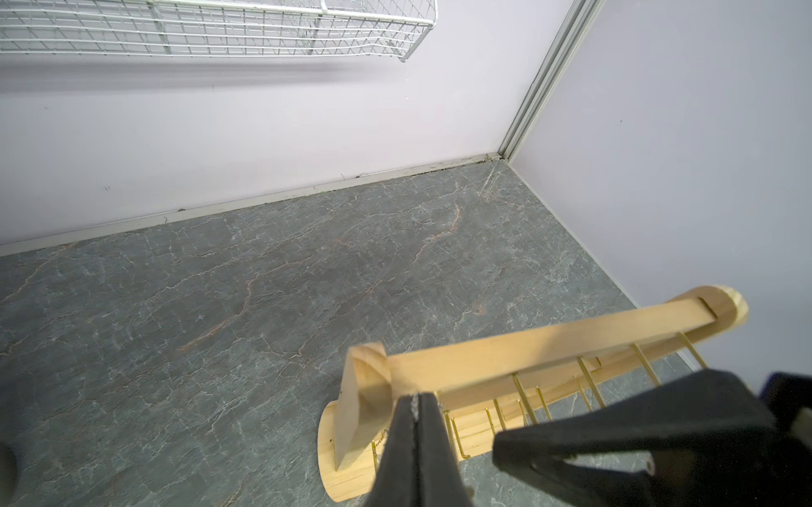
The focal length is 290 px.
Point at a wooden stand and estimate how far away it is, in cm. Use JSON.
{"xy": [497, 377], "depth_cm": 12.1}
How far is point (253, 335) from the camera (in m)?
0.363
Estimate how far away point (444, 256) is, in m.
0.509
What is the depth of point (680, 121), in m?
0.486
